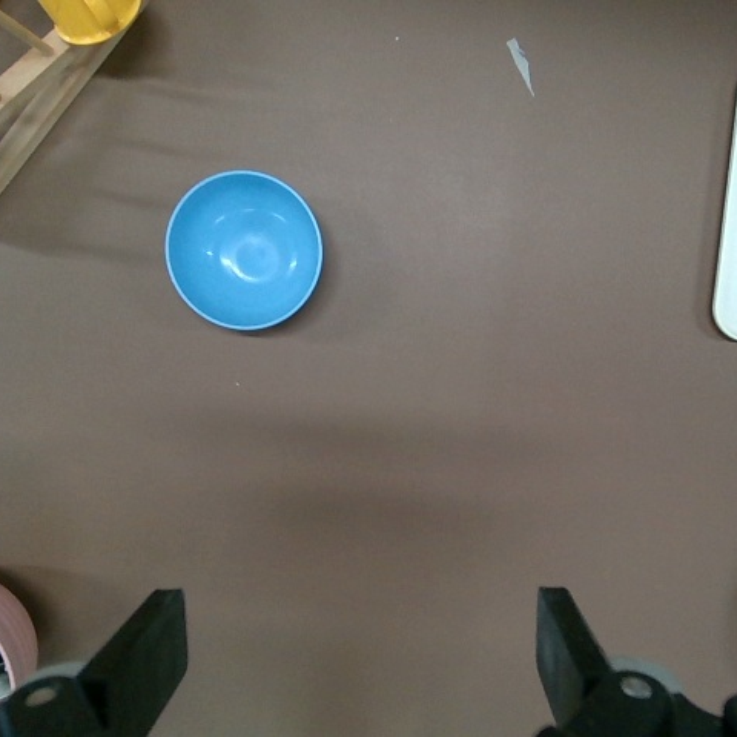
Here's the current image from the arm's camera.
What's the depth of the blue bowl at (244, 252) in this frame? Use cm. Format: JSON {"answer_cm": 54.6}
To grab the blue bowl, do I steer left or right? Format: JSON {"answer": "left"}
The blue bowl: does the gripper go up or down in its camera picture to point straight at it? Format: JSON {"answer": "up"}
